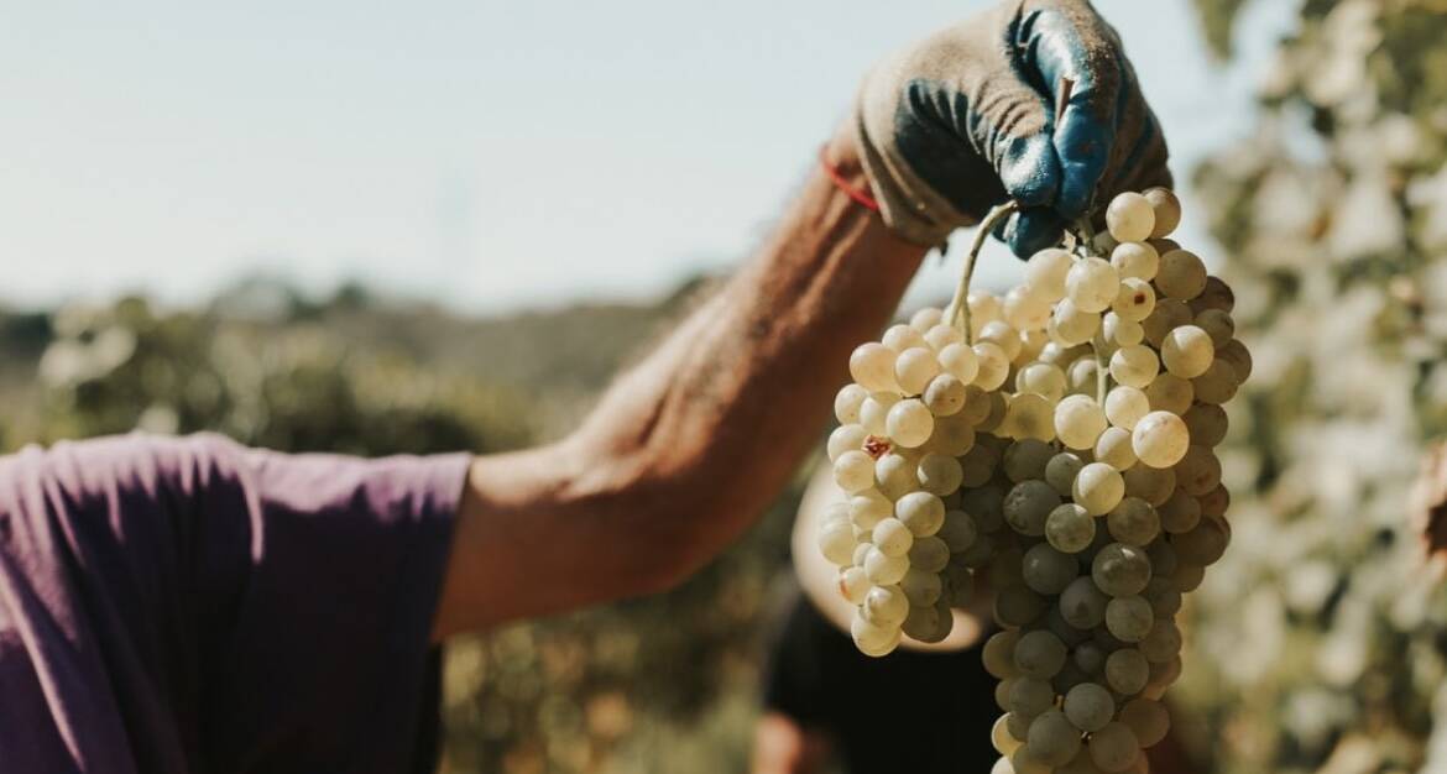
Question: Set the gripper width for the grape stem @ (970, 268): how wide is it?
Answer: 0.5 cm

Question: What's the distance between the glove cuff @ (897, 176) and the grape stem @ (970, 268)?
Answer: 15.1 cm

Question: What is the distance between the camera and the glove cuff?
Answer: 104.8 cm

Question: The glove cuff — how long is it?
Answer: 9.2 cm

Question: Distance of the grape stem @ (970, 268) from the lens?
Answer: 91.0 cm

